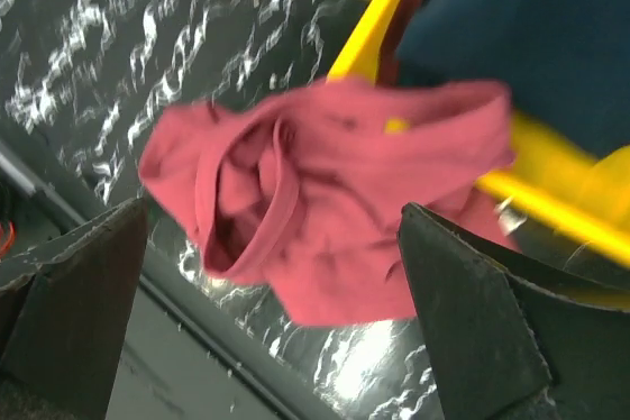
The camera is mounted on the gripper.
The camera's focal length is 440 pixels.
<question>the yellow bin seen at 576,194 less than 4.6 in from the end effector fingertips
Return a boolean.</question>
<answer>False</answer>
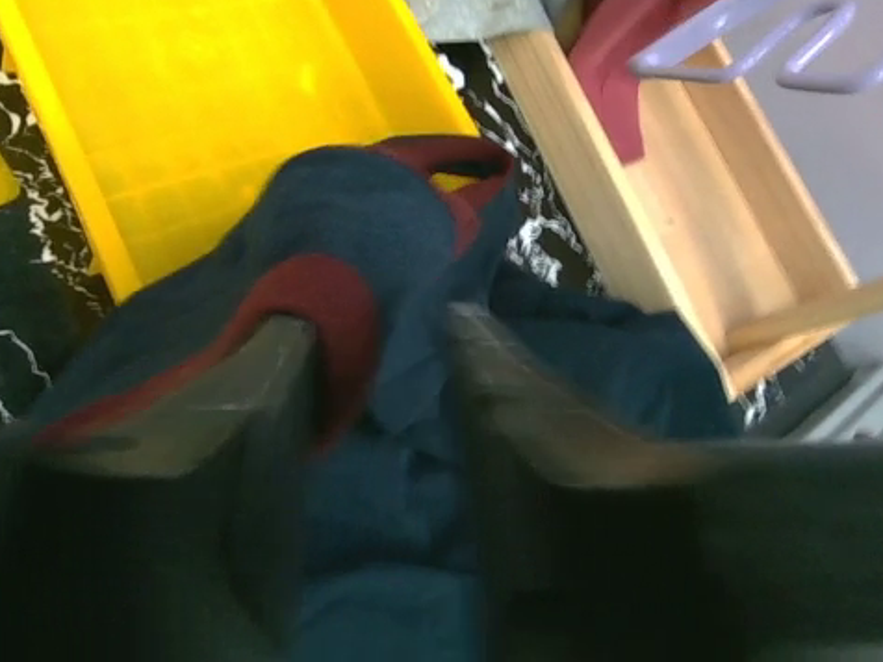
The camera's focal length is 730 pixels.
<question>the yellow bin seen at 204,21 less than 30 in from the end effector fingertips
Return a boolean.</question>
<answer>True</answer>
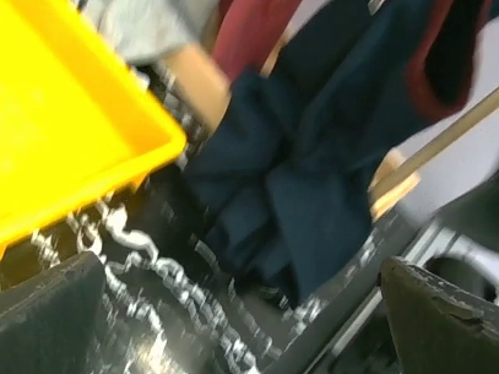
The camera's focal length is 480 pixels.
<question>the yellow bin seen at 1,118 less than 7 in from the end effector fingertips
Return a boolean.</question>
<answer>False</answer>
